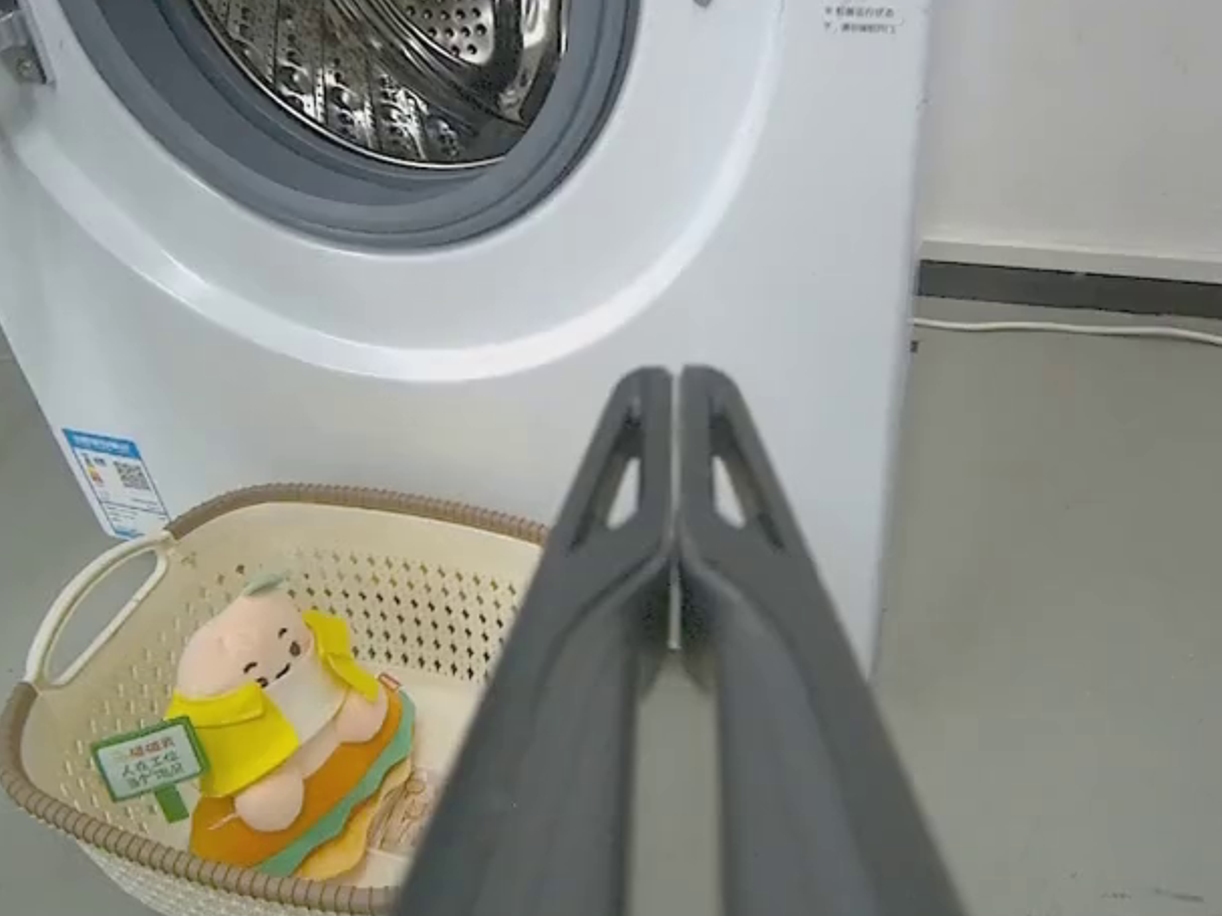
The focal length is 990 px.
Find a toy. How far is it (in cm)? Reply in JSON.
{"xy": [302, 727], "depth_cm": 54.2}
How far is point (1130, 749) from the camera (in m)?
0.62
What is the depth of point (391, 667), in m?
0.69
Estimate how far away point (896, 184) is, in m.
0.44
